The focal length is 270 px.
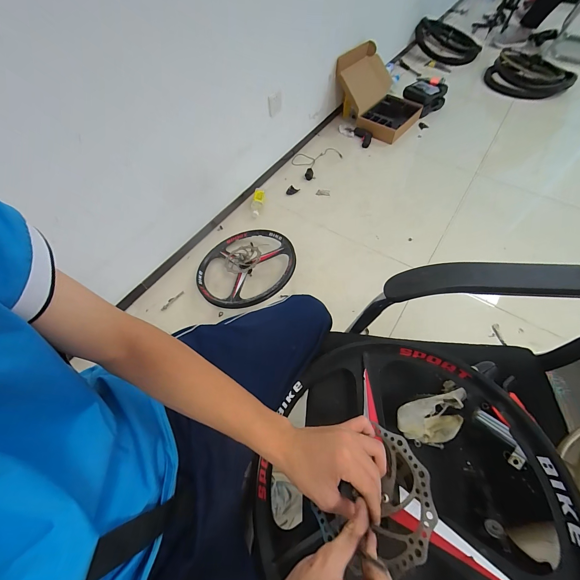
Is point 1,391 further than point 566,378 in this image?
No

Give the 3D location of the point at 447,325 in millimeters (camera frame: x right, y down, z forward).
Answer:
(636, 144, 1106)

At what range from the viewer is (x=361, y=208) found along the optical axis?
1.422m

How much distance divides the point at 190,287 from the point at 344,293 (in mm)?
626

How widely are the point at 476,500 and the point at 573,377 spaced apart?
0.931 ft

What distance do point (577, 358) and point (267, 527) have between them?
1.967 feet

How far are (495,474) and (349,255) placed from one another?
2.911 feet

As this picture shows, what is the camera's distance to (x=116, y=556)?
27.3 centimetres

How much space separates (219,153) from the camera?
3.945ft

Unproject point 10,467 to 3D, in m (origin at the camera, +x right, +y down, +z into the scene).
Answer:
(-0.201, 0.128, 0.198)

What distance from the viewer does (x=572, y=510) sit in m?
0.277

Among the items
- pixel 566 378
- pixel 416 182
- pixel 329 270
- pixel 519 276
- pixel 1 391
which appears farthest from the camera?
pixel 416 182

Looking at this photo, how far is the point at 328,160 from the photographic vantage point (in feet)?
5.368

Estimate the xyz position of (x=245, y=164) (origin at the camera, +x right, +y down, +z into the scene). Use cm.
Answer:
(-21.8, -60.8, 133.5)

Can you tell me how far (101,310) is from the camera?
29.0 cm

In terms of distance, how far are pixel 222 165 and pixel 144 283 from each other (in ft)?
2.021

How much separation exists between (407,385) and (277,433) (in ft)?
1.013

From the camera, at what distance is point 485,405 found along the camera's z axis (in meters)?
0.471

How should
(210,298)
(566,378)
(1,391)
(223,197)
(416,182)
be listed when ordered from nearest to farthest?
(1,391), (566,378), (210,298), (223,197), (416,182)

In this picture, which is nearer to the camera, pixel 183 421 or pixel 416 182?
pixel 183 421

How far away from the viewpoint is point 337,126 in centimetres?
185.0

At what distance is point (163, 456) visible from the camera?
1.256 ft

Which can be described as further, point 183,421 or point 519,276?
point 183,421
